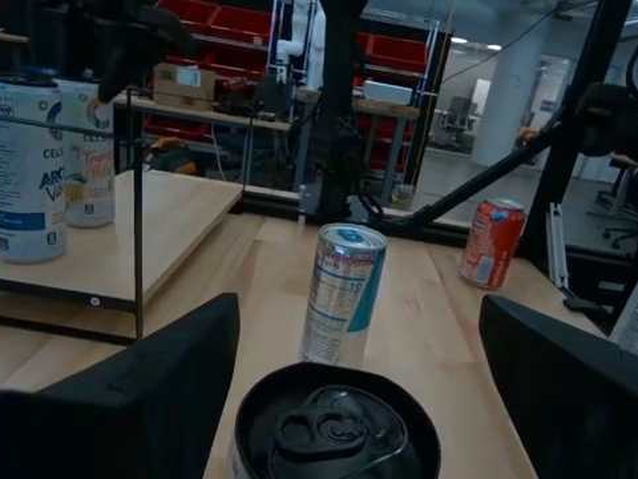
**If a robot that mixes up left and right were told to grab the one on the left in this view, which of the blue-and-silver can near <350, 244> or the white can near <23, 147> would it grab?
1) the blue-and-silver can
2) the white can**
1) the blue-and-silver can

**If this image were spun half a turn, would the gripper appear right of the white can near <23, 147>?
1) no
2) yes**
1) no

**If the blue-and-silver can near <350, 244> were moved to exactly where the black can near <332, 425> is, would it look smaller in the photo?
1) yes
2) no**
2) no

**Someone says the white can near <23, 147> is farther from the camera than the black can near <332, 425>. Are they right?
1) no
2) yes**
2) yes

